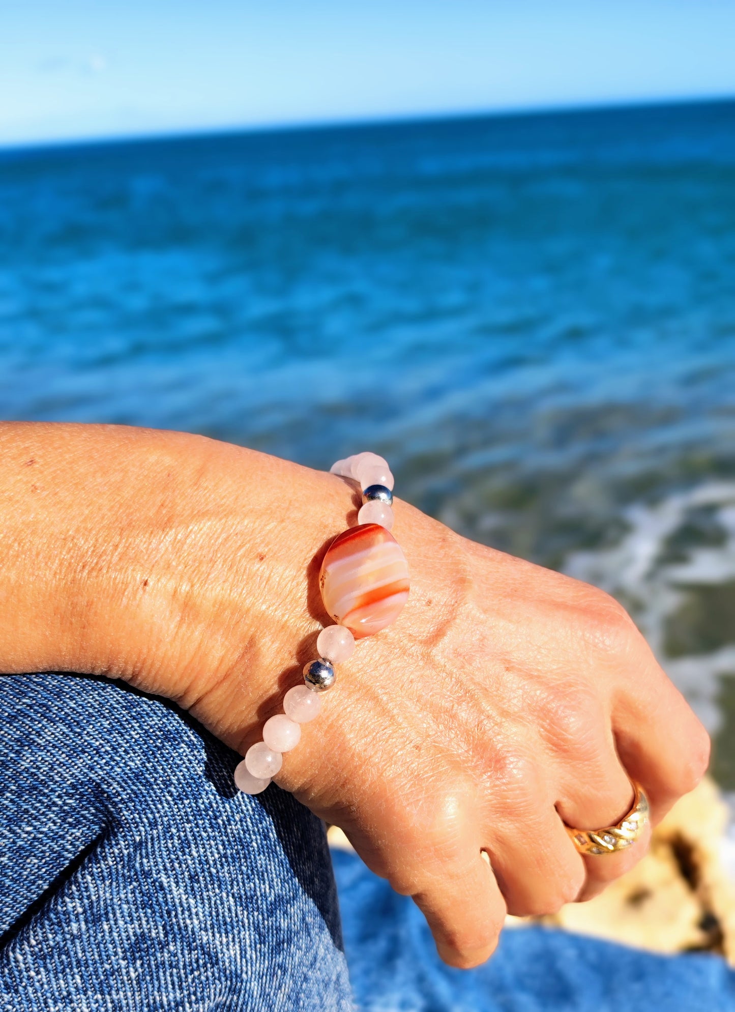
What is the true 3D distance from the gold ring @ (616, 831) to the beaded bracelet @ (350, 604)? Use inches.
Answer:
approx. 2.9 inches
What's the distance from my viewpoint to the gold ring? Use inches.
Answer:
approx. 10.7 inches
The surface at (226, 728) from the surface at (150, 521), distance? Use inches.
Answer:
approx. 1.7 inches
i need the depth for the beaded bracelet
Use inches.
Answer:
approx. 9.9 inches
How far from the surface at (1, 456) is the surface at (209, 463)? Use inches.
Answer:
approx. 1.6 inches
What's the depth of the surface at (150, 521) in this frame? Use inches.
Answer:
approx. 10.2 inches
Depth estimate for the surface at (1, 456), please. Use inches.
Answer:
approx. 10.4 inches
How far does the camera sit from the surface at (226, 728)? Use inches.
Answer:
approx. 10.2 inches
